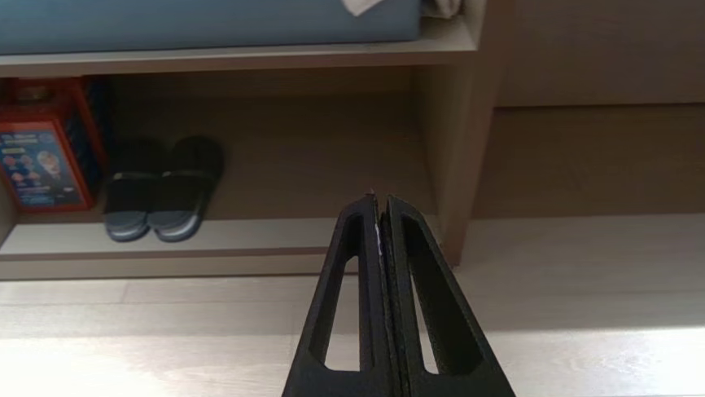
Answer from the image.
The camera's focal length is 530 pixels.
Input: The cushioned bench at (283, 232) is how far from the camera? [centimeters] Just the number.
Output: 93.9
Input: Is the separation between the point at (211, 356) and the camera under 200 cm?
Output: yes
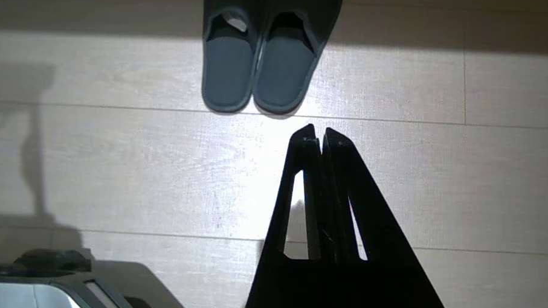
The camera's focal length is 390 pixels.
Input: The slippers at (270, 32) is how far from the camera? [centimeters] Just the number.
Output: 62.5
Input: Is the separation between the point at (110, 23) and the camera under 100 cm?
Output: yes
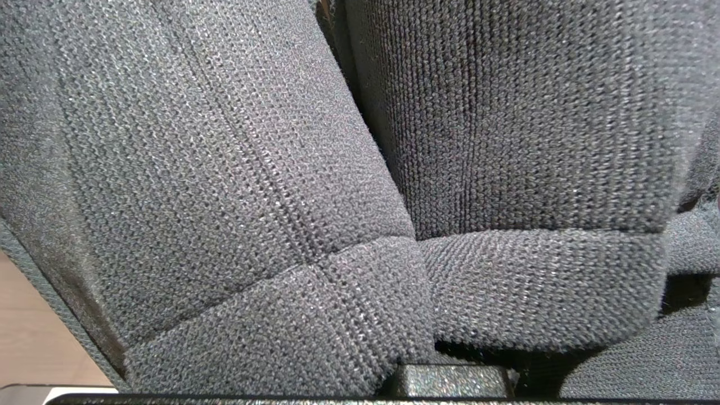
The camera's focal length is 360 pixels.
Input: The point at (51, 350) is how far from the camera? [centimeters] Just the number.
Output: 72.3
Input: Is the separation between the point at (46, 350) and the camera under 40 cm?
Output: no
